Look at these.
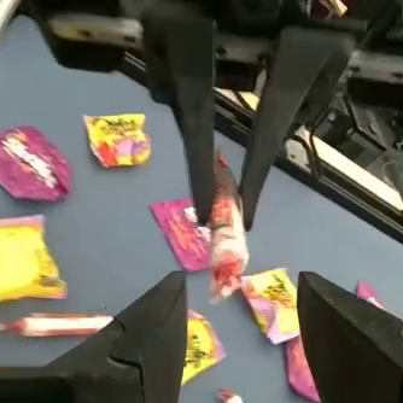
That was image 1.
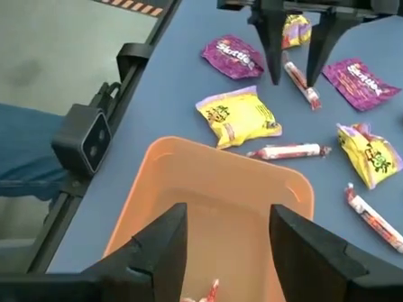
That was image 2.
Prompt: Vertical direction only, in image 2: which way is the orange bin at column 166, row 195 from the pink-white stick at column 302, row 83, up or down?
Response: down

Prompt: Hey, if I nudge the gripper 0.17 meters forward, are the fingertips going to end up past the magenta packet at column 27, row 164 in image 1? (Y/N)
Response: N

